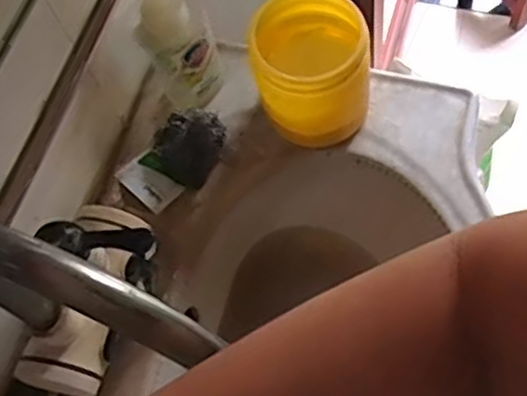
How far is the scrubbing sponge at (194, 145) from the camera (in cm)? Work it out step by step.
Endpoints: (210, 111), (168, 177)
Real span ≈ 7.6 cm
Span in pixels = √((210 − 168)² + (177 − 111)²) = 78 px
Focal length ≈ 690 px
Depth = focal length × real span ÷ span in pixels = 690 × 7.6 ÷ 78 = 67.2 cm
